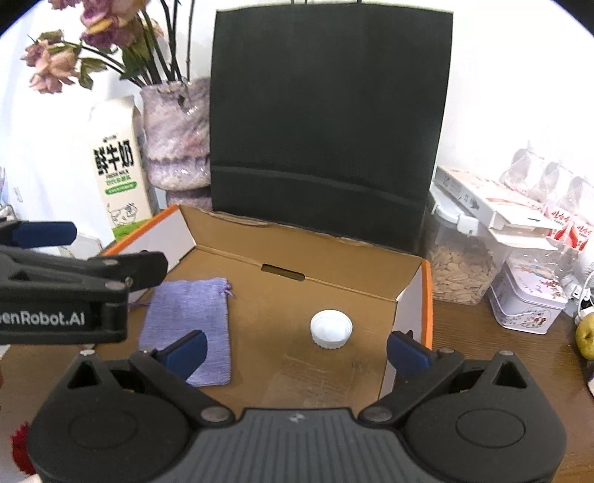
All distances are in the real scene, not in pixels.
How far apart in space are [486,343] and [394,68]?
312 millimetres

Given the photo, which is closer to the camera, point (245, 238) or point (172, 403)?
point (172, 403)

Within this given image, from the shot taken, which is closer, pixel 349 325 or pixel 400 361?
pixel 400 361

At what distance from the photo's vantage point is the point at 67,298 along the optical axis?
7.4 cm

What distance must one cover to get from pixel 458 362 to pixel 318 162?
0.803ft

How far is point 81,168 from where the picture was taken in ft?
1.760

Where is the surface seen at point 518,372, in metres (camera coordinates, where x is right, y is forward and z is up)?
(0.070, 0.063, -0.034)

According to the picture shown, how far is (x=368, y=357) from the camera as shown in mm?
258

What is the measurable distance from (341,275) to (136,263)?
0.242 metres

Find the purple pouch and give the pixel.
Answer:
(189, 327)

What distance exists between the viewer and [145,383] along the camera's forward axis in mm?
69

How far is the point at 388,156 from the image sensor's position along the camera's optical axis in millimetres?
241

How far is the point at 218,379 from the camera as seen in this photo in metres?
0.225

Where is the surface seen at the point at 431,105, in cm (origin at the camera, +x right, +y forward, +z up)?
(11.7, 19.3, 14.4)

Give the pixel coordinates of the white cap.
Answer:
(331,329)

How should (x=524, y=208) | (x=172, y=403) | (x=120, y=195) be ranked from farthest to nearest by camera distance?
(x=120, y=195), (x=524, y=208), (x=172, y=403)

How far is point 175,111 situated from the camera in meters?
0.266

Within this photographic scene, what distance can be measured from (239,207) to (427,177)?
8.69 inches

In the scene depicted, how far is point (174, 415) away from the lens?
0.051 metres
